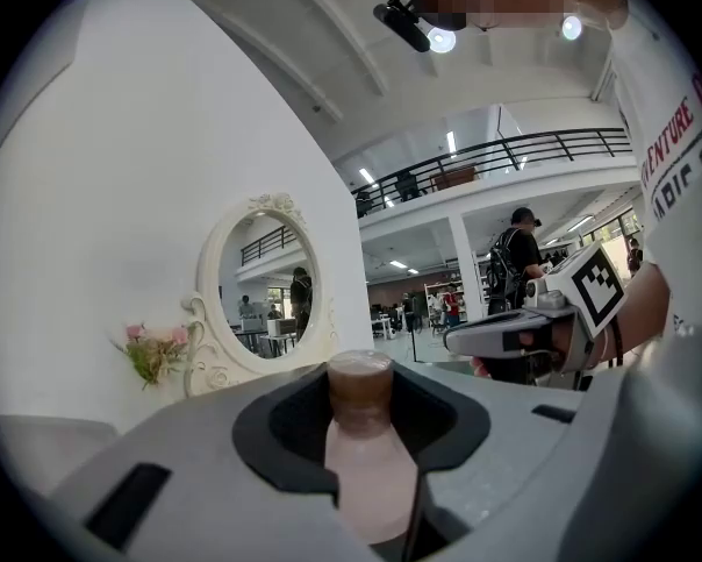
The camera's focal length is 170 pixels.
How much is the distance from the surface at 435,314 to the surface at 241,308? Round it. ~5.67 m
How far does the camera sit from the surface at 435,314? Round it. Maybe 5.22 m.
I want to know how far the surface at 258,292 is from the camera. Round it. 0.61 m.
Of the surface at 243,369 and the surface at 499,206, which is a longer way from the camera? The surface at 499,206 is farther.
Find the depth of the surface at 345,262. Round it. That's 1.11 m.
The surface at 263,171 or the surface at 241,308, which one's closer? The surface at 241,308 is closer to the camera.
How far does the surface at 243,369 sit from the surface at 499,206? Round it. Somewhere around 3.57 m.
